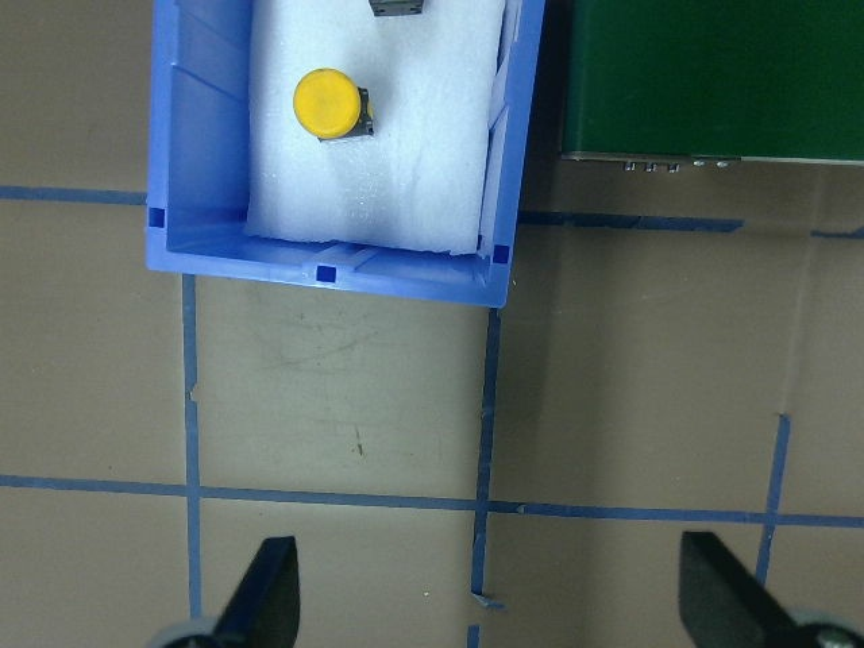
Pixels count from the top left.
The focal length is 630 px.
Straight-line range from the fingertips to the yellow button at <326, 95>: 11.1 inches.
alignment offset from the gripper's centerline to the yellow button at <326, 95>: Left 3.0 inches, then up 6.5 inches.
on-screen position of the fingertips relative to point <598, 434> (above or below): Below.
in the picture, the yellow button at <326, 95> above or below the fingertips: Above.
